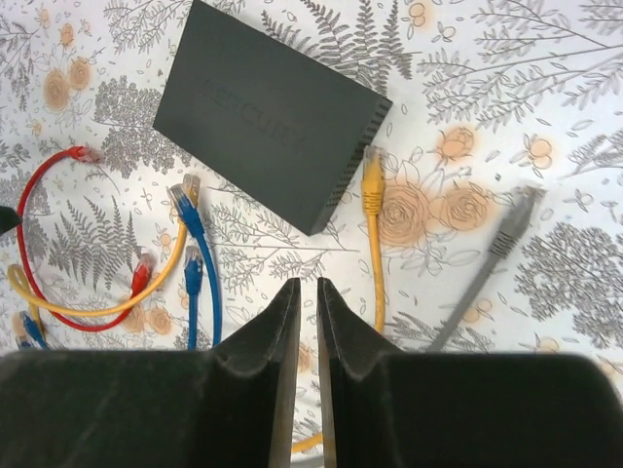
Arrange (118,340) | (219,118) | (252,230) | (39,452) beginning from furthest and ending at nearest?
(118,340)
(252,230)
(219,118)
(39,452)

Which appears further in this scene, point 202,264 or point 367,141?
point 202,264

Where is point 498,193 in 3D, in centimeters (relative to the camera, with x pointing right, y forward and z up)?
(11.0, 22.4, 2.6)

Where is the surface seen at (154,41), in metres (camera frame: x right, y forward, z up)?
(-0.132, 0.318, 0.165)

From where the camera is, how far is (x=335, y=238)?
0.901ft

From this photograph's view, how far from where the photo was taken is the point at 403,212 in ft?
0.822

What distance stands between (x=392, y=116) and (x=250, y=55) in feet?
0.336

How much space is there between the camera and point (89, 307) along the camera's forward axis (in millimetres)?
414

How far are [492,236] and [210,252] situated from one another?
0.218m

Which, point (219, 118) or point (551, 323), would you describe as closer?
point (551, 323)

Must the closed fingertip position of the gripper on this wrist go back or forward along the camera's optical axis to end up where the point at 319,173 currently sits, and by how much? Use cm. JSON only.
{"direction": "forward", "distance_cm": 9.6}

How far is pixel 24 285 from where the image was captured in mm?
447

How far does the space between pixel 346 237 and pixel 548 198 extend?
125mm

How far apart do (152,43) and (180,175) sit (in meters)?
0.112

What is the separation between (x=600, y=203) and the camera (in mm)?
204

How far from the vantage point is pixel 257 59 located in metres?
0.251

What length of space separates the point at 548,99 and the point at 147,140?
306 mm

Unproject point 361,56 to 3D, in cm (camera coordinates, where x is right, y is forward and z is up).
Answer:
(3.2, 24.7, 11.8)

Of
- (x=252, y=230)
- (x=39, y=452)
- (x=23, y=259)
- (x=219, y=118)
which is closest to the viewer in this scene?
(x=39, y=452)

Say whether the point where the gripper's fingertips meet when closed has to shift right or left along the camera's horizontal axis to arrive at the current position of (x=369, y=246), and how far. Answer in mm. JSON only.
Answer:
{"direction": "right", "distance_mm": 41}

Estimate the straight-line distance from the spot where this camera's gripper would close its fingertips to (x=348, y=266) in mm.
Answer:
127

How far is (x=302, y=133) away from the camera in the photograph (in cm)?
24.5

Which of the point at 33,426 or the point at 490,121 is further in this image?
the point at 490,121

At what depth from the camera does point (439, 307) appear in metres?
0.250

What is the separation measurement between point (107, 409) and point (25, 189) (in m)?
0.491

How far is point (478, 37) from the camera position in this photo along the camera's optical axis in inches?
8.53

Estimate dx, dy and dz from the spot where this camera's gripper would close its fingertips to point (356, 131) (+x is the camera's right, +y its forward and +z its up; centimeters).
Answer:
(2.8, 8.1, 8.4)
